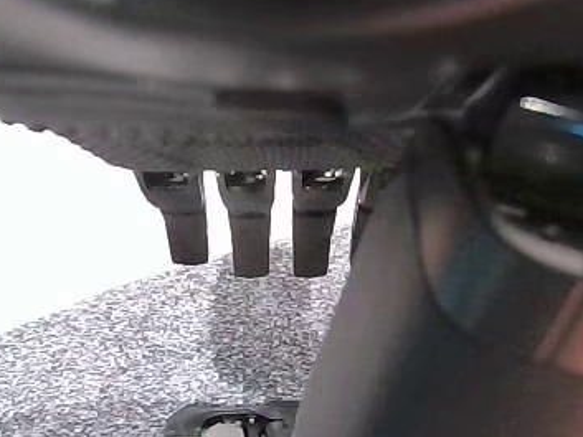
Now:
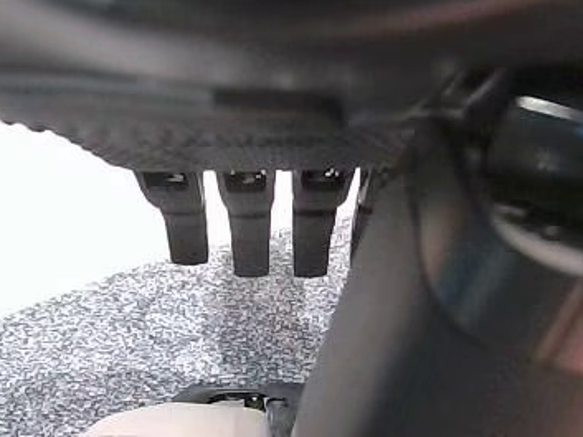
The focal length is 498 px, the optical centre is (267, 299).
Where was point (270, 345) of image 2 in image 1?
[267, 362]
